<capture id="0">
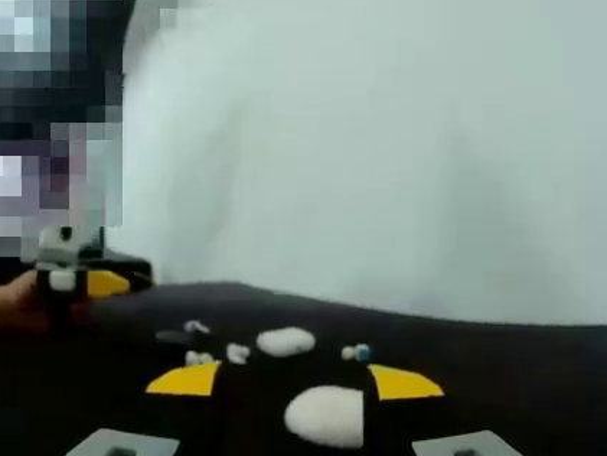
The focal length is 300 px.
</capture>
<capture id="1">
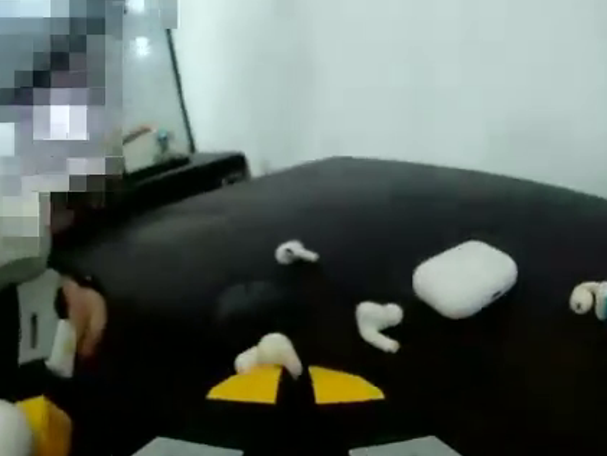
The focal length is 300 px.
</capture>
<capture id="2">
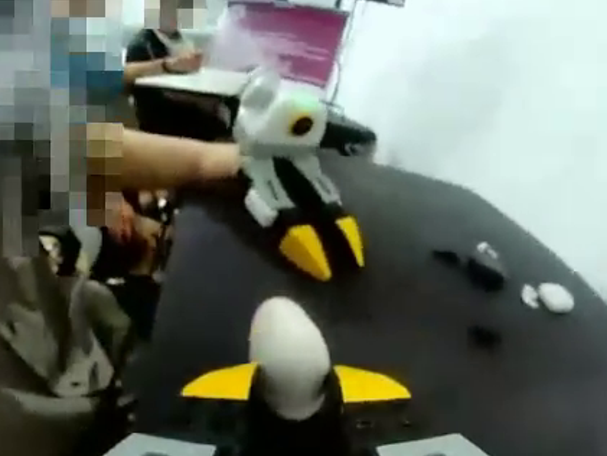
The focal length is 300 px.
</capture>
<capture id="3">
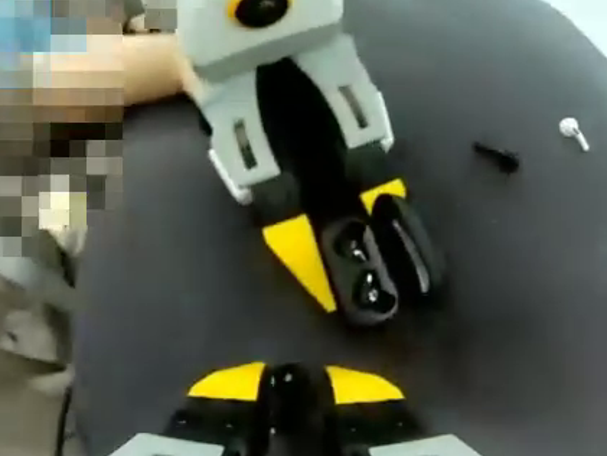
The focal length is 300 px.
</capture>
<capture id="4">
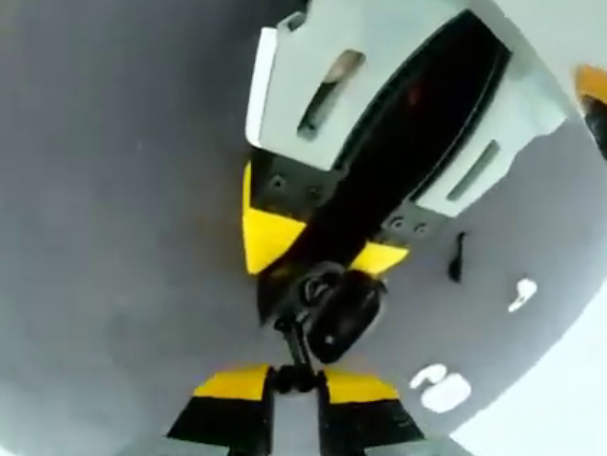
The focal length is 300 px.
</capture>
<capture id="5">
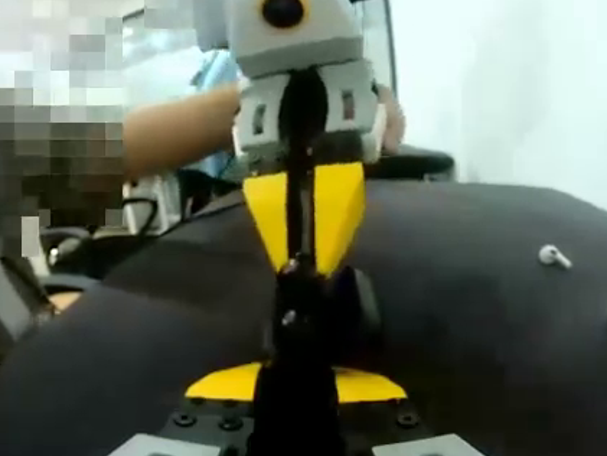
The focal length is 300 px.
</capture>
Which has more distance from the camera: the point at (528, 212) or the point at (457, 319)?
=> the point at (528, 212)
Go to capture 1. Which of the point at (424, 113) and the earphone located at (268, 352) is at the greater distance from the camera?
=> the point at (424, 113)
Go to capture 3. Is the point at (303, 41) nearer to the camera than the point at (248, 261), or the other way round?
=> the point at (303, 41)
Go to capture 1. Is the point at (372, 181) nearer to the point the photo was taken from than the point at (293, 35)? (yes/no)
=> yes
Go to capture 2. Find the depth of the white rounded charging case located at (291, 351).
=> 10.6cm
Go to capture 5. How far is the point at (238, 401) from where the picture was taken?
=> 7.8cm
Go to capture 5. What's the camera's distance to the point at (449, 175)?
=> 119.5cm
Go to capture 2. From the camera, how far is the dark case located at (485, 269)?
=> 30.6cm
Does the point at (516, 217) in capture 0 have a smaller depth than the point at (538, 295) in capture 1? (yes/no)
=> no
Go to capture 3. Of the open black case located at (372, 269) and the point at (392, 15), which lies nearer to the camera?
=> the open black case located at (372, 269)
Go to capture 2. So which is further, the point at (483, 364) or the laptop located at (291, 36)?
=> the laptop located at (291, 36)
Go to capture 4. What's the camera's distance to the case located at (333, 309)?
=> 11.3cm
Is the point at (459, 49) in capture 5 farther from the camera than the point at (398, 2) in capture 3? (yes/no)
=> yes
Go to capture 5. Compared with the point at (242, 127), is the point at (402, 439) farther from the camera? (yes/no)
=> no
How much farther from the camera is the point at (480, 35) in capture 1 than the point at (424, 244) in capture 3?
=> 18.1cm
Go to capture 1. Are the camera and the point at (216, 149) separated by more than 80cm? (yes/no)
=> yes
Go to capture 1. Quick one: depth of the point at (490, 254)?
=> 14.9cm
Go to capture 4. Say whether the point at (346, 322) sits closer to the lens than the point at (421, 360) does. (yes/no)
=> yes
